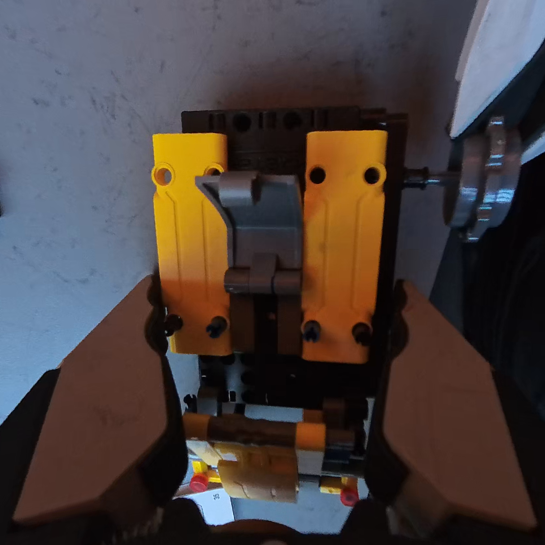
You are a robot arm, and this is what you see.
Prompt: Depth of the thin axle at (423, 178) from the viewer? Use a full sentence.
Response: Seen from the camera, the thin axle at (423, 178) lies at a depth of 122 mm.

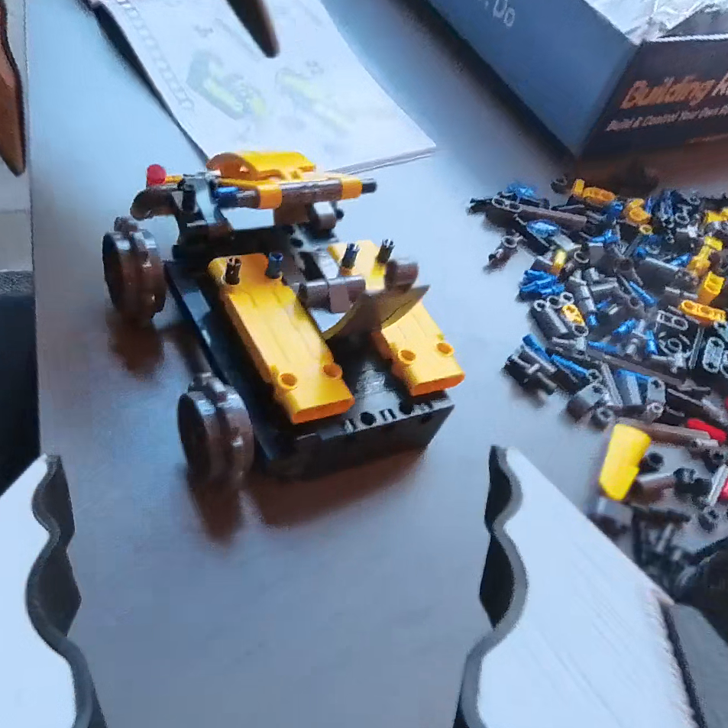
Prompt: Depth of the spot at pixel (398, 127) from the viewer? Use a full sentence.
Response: Seen from the camera, the spot at pixel (398, 127) lies at a depth of 389 mm.

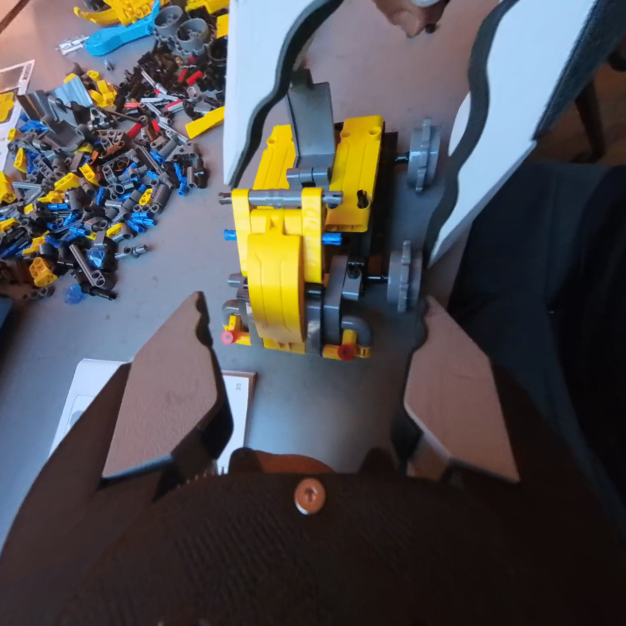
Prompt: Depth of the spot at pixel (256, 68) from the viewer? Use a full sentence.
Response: Seen from the camera, the spot at pixel (256, 68) lies at a depth of 97 mm.

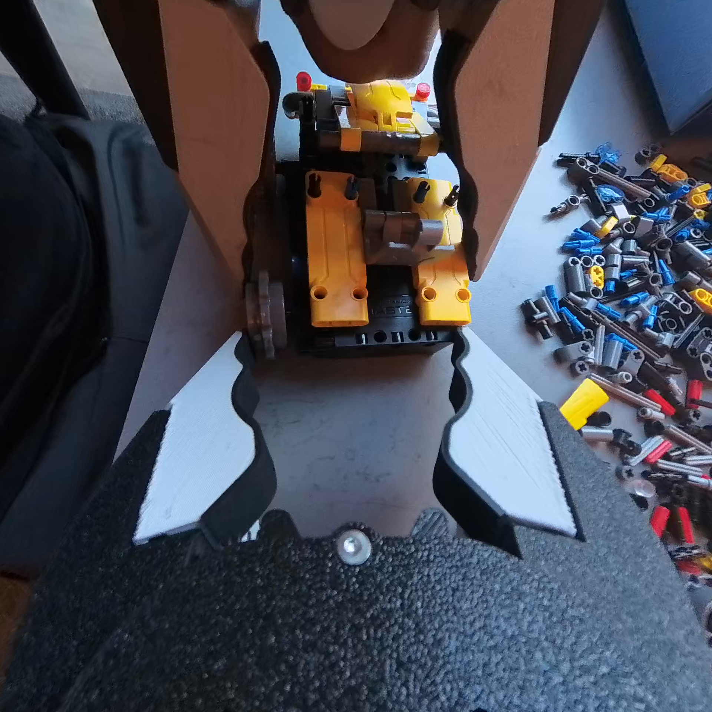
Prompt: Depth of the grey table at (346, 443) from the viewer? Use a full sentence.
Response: Seen from the camera, the grey table at (346, 443) lies at a depth of 146 mm.

